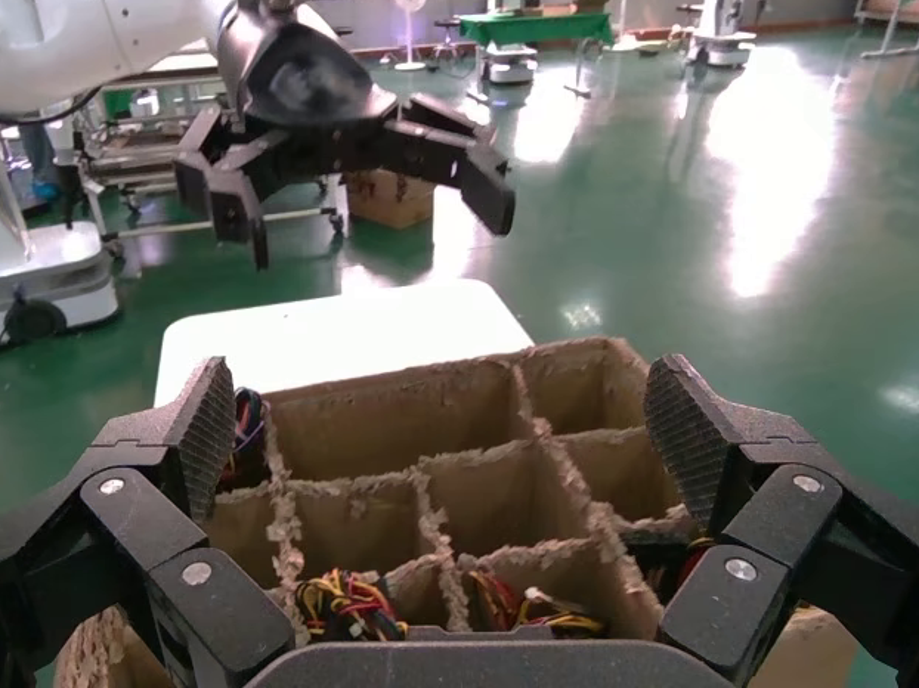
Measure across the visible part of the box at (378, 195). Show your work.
Physical size: about 47.7 cm
Opposite edges: (346, 187), (431, 210)
Size in the image = sqrt((431 - 346)^2 + (210 - 187)^2) = 88 px
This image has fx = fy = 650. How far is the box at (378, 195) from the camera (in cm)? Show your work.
Depth = focal length * physical size / size in the image = 650 * 47.7 / 88 = 352.3 cm
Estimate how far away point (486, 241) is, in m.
3.15
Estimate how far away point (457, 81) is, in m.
6.16
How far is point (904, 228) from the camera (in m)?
3.18
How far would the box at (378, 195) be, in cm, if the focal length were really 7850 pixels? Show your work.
Depth = focal length * physical size / size in the image = 7850 * 47.7 / 88 = 4255.1 cm
